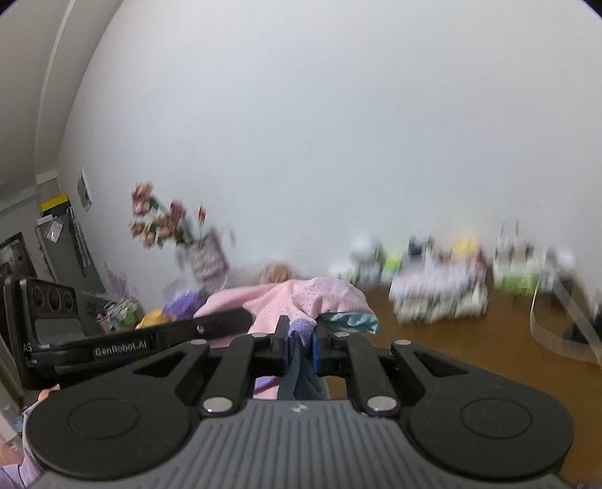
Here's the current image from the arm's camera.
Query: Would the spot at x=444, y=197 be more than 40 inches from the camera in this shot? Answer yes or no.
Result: No
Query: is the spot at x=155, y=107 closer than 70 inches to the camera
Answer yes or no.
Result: Yes
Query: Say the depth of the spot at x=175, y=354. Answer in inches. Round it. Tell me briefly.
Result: It's about 3 inches away.
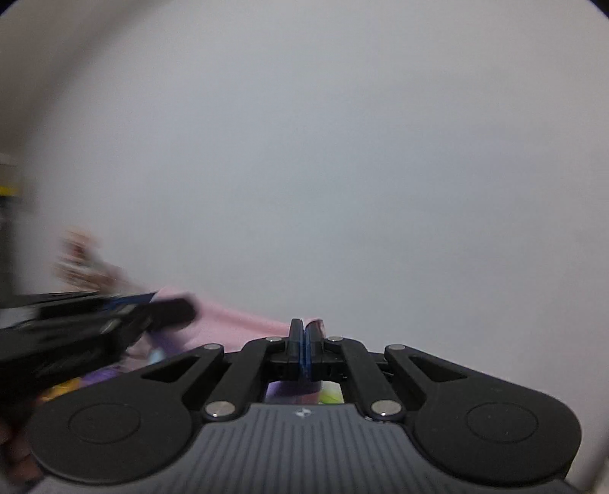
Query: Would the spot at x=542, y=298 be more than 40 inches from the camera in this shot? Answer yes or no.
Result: No
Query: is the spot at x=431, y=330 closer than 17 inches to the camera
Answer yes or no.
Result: No
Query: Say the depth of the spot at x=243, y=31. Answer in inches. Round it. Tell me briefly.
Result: It's about 28 inches away.
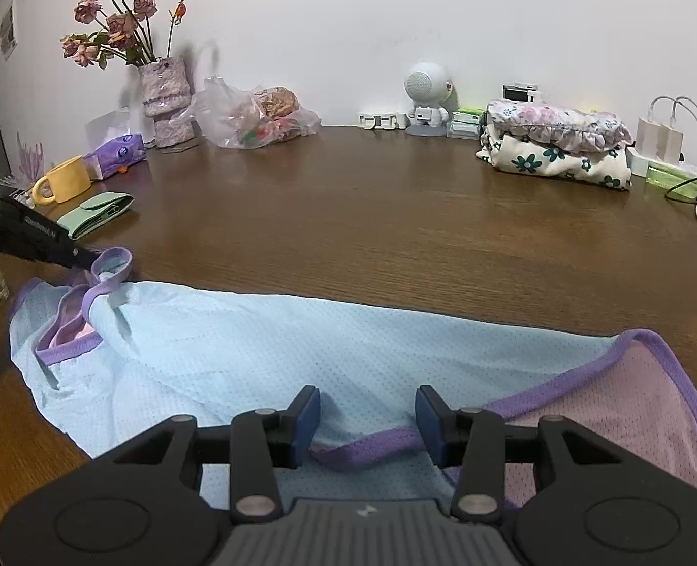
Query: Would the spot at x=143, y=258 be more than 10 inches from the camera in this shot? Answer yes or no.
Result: Yes
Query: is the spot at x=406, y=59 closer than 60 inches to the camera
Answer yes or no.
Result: Yes
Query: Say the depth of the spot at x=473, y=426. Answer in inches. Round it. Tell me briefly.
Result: It's about 3 inches away.
